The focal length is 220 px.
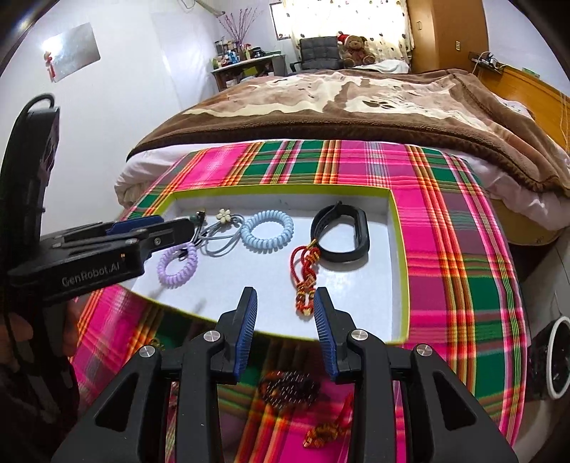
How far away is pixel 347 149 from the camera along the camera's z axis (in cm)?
32.3

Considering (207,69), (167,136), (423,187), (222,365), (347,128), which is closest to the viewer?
(222,365)

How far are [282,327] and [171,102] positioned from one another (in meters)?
2.065

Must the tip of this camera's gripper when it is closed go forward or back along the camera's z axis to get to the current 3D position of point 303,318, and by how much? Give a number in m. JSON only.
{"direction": "forward", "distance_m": 0.035}

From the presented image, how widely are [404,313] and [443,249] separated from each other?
10.1 cm

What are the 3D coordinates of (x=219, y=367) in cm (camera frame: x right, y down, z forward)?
(-2.2, 4.5, 6.5)

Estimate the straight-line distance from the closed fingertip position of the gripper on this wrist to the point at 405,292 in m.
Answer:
0.084

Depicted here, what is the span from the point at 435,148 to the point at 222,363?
530 millimetres

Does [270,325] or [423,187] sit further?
[423,187]

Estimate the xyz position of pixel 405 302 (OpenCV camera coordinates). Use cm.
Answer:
(8.2, 4.3, 12.7)

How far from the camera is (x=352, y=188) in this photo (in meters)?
0.212

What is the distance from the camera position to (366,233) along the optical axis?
0.608 feet

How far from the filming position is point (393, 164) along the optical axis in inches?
10.95

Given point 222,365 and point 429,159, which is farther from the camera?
point 429,159

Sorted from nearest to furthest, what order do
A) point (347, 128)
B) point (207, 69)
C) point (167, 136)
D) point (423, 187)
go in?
point (423, 187) < point (347, 128) < point (167, 136) < point (207, 69)

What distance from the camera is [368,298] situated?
16.5 centimetres

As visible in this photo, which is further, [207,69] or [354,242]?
[207,69]

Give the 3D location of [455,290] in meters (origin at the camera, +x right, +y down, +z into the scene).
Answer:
(0.152, 0.045, 0.146)

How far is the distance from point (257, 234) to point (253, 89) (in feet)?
3.908

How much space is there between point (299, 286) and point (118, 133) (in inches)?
65.49

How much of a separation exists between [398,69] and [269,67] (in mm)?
1378

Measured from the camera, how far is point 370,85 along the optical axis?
0.956 metres

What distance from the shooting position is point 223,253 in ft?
0.734

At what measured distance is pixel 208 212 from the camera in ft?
0.899

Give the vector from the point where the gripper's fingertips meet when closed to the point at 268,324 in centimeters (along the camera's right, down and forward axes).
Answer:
(-1.3, 3.1, 3.7)

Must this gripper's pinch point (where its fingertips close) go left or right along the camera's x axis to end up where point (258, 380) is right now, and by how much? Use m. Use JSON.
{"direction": "left", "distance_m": 0.019}

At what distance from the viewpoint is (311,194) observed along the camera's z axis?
22.9 centimetres
